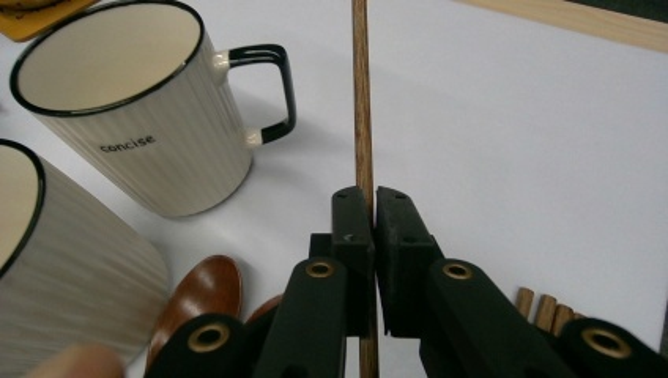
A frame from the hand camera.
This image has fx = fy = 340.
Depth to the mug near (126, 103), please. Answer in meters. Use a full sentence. The distance between the lens and the mug near (126, 103) is 0.140 meters.
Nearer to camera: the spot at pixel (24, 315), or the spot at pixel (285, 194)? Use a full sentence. In the comparison between the spot at pixel (24, 315) and the spot at pixel (285, 194), the closer to the camera is the spot at pixel (24, 315).
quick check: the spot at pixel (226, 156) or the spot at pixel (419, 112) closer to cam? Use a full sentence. Depth-wise, of the spot at pixel (226, 156) and the spot at pixel (419, 112), the nearer is the spot at pixel (226, 156).
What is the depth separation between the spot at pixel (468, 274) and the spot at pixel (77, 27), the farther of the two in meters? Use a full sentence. The spot at pixel (77, 27) is farther from the camera than the spot at pixel (468, 274) by 0.112 meters.
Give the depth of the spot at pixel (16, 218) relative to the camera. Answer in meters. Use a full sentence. The spot at pixel (16, 218) is at a depth of 0.158 meters.
